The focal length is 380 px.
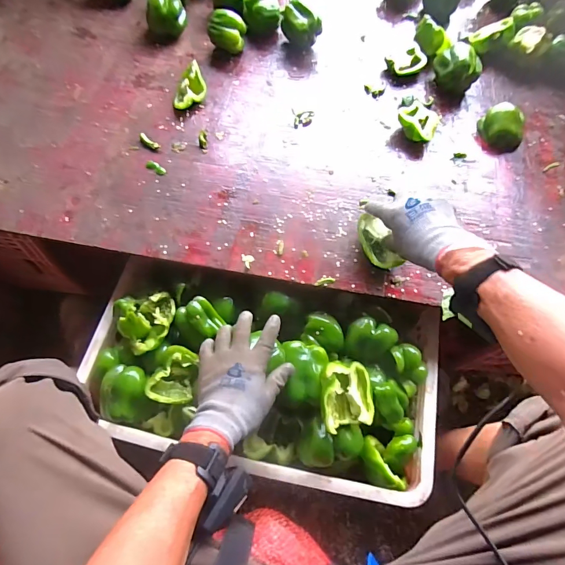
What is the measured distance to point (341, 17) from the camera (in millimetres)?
868

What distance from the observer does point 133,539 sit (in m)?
0.322

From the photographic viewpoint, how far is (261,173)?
2.110 ft

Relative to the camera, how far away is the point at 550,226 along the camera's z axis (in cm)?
61.6

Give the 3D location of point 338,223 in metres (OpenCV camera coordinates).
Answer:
(0.088, -0.093, 0.602)

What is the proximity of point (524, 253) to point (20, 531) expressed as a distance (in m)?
0.721

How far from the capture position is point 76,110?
0.680 m

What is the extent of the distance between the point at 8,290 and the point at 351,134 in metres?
0.749

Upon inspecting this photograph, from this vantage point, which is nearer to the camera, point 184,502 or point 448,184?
point 184,502

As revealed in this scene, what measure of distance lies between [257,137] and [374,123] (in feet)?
0.714

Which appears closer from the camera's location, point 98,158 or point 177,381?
point 177,381

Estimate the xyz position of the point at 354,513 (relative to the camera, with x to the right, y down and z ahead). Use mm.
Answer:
(140, 447, 748)

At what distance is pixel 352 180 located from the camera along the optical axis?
2.097ft

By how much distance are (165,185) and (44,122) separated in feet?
0.849

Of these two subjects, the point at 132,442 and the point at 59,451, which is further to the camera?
the point at 132,442

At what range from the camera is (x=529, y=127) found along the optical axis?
2.313ft

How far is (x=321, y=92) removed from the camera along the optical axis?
730mm

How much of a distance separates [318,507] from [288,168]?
0.641 meters

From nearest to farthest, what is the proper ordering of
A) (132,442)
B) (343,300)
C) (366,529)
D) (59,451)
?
(59,451) < (132,442) < (343,300) < (366,529)

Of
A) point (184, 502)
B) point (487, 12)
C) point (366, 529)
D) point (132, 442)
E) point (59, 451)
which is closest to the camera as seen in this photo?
point (184, 502)

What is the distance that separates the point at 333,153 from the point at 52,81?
540mm

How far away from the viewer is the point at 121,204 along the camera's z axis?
1.981ft

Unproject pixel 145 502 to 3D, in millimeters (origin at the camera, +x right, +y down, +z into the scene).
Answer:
(-125, 200, 353)
